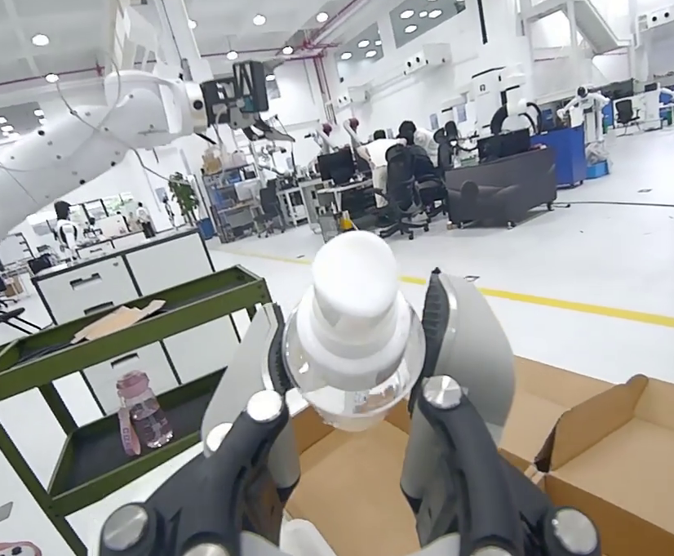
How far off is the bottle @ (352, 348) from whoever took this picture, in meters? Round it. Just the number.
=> 0.09
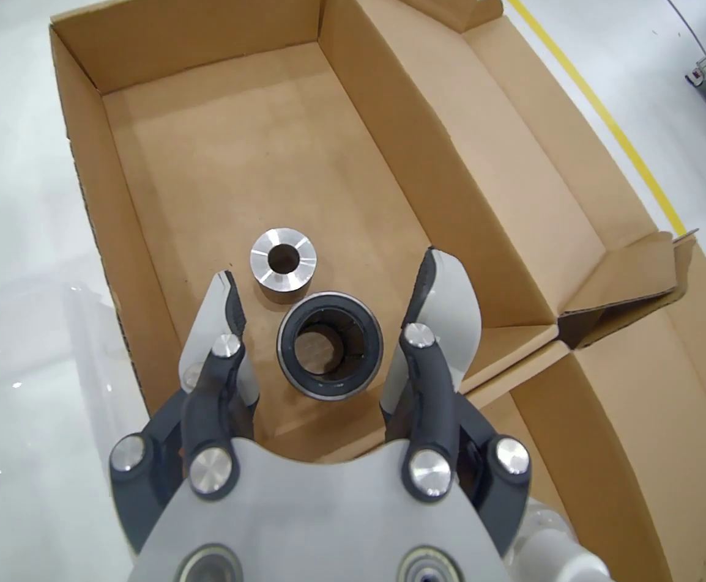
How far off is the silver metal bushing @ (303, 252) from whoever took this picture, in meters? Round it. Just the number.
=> 0.16
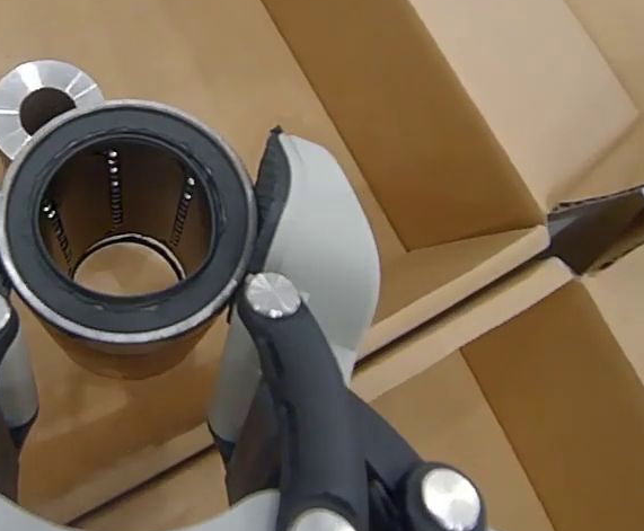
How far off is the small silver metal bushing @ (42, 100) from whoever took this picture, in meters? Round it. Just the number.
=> 0.15
